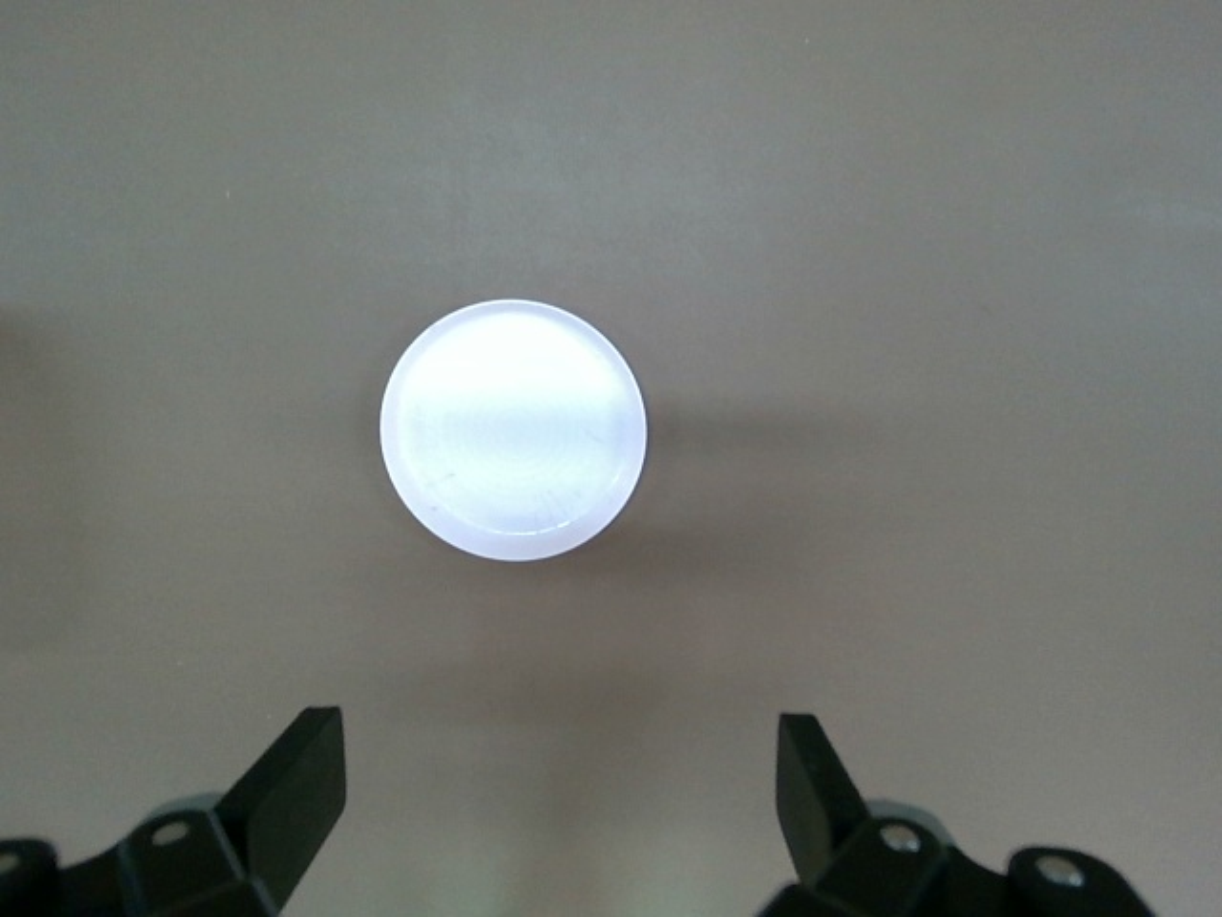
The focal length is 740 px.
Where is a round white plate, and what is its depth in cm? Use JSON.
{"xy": [510, 405], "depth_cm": 52.1}
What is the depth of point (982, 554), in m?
0.563
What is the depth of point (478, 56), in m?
0.476
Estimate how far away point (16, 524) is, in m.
0.533
